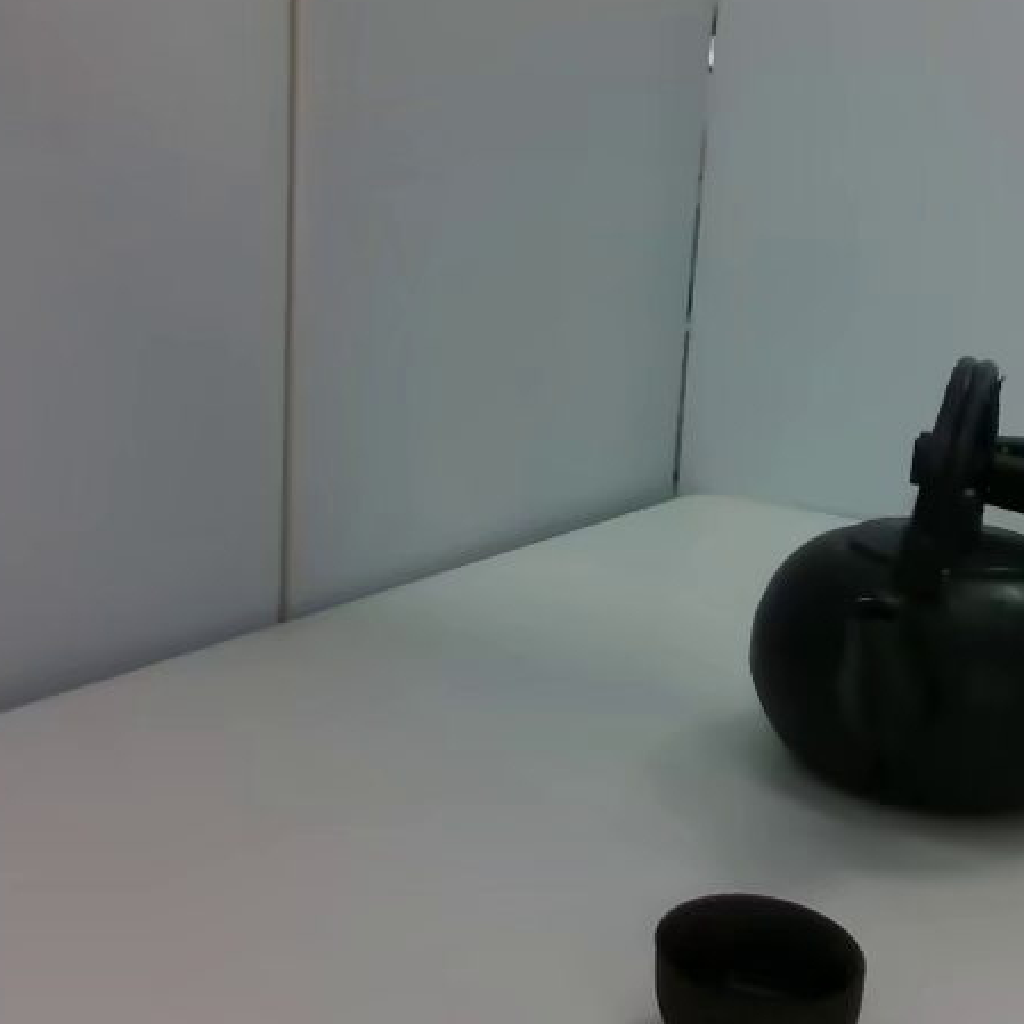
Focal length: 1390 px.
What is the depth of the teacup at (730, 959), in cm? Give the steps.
Real span ≈ 5.1 cm
Edges: (655, 959), (863, 959)
Span in the image = 863 - 655 = 208 px
Depth = focal length · real span / span in the image = 1390 · 5.1 / 208 = 34.1 cm
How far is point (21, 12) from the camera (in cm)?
49.4
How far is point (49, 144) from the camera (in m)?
0.513
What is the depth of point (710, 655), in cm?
64.2
